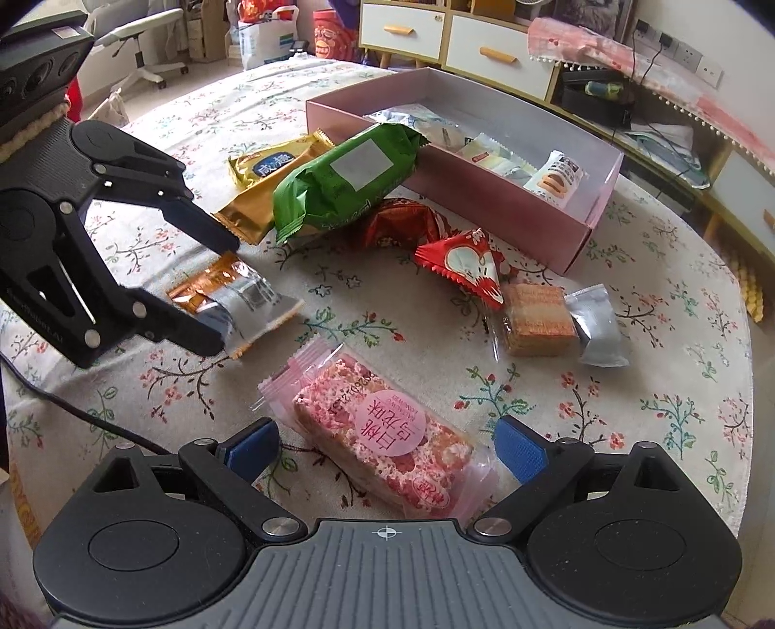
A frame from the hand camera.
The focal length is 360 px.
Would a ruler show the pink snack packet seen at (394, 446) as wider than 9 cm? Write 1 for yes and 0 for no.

0

